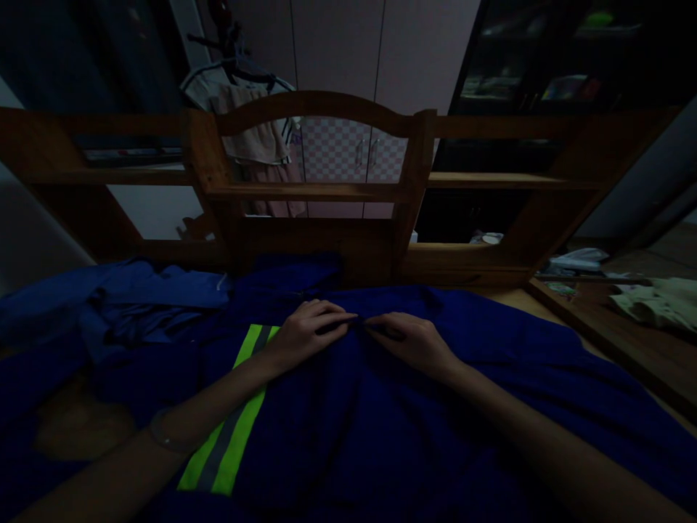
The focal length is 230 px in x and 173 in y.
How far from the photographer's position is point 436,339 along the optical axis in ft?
0.893

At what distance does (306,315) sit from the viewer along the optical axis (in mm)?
287

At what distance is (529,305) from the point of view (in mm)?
480

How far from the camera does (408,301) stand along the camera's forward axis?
40.1 centimetres

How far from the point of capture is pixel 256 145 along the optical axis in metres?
1.069

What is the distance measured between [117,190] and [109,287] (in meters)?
0.666

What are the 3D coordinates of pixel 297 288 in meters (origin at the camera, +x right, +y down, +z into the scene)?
(-0.088, 0.061, 0.382)

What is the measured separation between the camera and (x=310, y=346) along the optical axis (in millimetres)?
272

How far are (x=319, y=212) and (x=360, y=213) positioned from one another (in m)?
0.314

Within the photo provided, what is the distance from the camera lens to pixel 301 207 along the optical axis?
151.2 cm

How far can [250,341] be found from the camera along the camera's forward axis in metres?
0.319

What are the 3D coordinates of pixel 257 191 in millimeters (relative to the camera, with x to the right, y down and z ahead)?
(-159, -161, 386)

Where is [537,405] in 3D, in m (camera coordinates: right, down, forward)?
(0.210, 0.214, 0.259)

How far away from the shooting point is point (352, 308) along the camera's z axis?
0.369m

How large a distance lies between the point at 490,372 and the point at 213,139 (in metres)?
0.634

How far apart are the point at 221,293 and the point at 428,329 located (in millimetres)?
356
